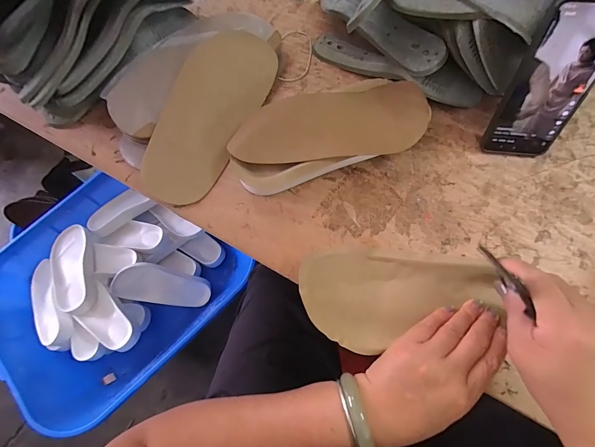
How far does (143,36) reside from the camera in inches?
16.53

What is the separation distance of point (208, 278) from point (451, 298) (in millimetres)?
705

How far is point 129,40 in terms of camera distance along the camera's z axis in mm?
412

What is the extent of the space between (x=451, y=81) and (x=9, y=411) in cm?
151.6

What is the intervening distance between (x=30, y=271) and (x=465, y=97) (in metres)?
1.084

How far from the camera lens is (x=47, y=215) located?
850 millimetres

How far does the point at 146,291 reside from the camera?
32.27 inches

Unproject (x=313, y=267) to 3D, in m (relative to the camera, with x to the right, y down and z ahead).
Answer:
(0.016, 0.046, 0.327)

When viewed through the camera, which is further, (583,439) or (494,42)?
(494,42)

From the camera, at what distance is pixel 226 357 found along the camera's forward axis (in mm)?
516

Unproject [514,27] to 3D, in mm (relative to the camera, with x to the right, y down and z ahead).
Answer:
(219, -198, 318)

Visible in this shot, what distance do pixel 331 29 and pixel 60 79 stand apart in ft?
1.233

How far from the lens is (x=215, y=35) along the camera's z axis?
1.393 feet

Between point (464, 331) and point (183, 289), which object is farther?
point (183, 289)

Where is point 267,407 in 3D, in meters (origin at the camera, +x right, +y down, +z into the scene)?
(-0.029, 0.177, 0.303)

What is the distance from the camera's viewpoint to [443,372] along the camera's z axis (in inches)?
10.57

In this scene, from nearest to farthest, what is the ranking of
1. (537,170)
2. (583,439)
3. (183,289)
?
1. (583,439)
2. (537,170)
3. (183,289)

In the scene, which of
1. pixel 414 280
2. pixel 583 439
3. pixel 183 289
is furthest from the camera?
pixel 183 289

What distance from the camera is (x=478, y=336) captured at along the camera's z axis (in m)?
0.283

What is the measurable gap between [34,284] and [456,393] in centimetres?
100.4

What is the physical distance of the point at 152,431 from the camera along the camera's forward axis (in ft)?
0.987

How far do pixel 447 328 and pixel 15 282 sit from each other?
1.026 m
